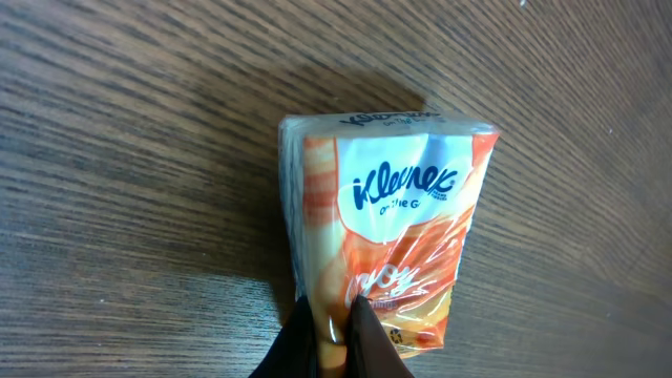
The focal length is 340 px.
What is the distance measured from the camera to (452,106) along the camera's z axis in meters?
0.11

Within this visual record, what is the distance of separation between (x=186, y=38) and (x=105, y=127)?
0.03 m

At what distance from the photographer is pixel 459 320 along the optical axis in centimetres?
15.3

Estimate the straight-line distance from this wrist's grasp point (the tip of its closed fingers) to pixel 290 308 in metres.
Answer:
0.02

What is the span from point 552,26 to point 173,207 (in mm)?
134

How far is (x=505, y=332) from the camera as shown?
17.5cm

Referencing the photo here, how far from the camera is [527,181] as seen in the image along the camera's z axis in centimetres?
14.0

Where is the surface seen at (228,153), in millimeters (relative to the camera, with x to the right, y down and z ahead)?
(-26, -8, 84)

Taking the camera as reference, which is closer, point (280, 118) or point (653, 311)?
point (280, 118)

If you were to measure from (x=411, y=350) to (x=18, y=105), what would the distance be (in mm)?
112

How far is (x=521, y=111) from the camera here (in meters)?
0.12

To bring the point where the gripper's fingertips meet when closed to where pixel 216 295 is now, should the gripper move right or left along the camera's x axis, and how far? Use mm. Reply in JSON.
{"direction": "left", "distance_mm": 32}

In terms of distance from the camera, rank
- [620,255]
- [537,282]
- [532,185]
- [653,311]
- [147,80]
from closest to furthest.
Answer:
[147,80] → [532,185] → [537,282] → [620,255] → [653,311]

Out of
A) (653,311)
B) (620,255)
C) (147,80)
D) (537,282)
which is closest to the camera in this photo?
(147,80)

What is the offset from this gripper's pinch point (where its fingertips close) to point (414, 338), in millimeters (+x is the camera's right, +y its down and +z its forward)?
(25, 10, 7)

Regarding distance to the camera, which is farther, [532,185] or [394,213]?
[532,185]

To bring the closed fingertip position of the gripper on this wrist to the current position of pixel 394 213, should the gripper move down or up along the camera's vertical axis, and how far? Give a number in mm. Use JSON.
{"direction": "up", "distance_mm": 29}

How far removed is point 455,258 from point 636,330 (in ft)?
0.92

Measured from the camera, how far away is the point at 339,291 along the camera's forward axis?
0.08 m

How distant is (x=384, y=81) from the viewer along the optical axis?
9.6 centimetres

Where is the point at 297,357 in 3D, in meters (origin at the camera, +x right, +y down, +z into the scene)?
(-0.006, 0.031, 0.062)

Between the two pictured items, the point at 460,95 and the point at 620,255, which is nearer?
the point at 460,95

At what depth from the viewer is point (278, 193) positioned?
93mm

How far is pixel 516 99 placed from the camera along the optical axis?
4.77 inches

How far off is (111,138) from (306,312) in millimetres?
58

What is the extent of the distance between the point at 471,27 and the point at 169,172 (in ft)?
0.31

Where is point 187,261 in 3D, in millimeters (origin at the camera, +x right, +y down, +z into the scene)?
(-38, 19, 88)
